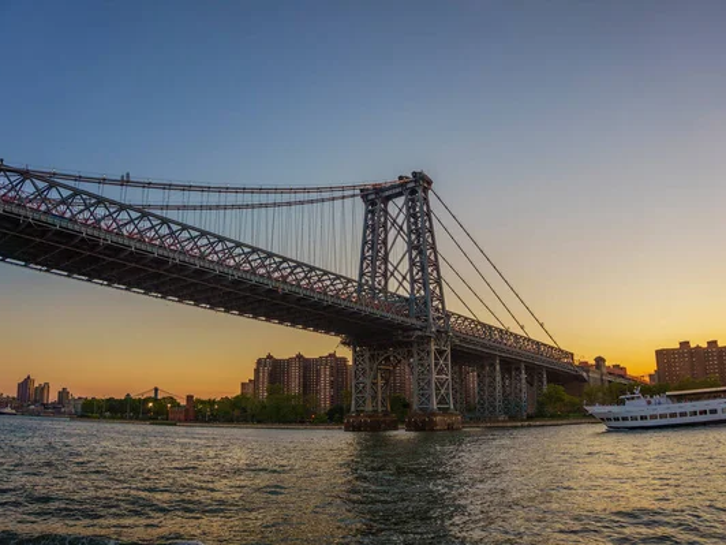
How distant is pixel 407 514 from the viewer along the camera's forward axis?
21.7 meters

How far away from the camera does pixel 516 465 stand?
37.8 meters

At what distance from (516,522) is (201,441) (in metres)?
64.3

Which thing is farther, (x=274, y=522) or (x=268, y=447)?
(x=268, y=447)

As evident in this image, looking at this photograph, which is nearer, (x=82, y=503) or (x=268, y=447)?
(x=82, y=503)

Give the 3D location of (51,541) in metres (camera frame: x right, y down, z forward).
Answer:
(-9.08, 7.83, 17.66)

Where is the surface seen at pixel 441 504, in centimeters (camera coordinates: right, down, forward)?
(308, 910, 2374)

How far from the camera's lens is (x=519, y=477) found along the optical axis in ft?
105

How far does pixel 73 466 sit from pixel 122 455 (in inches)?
450

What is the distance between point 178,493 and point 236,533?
1021 cm

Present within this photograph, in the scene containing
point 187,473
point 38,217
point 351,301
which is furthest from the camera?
point 351,301

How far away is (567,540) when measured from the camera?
1769 centimetres

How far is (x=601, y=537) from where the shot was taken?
1808 cm

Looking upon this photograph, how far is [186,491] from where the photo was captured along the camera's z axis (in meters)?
28.9

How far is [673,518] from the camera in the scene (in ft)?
68.3

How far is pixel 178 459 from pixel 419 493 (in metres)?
28.0

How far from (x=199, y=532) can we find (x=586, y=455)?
109 ft

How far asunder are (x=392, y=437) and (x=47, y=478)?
4480 cm

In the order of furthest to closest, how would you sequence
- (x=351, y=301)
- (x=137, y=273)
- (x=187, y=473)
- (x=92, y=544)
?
(x=351, y=301)
(x=137, y=273)
(x=187, y=473)
(x=92, y=544)

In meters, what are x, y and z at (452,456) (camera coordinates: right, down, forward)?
(6.50, 13.42, 44.06)

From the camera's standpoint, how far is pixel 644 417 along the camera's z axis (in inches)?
3114

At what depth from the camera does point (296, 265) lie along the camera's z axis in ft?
245
